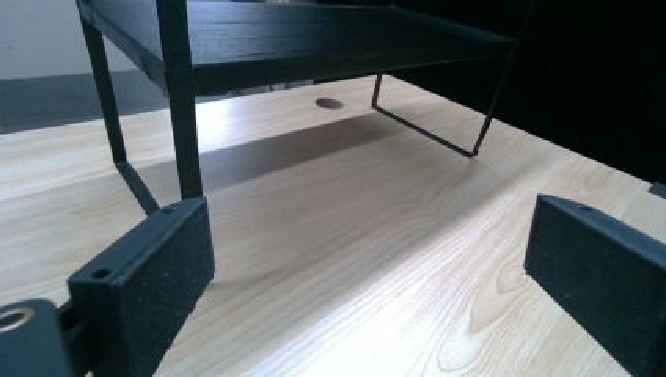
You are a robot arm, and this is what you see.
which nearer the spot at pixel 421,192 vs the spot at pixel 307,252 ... The spot at pixel 307,252
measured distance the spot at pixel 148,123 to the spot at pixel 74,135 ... 0.089 m
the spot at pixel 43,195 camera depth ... 0.324 m
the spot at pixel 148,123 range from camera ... 0.483 m
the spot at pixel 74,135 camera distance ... 0.424 m
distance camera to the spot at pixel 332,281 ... 0.288 m
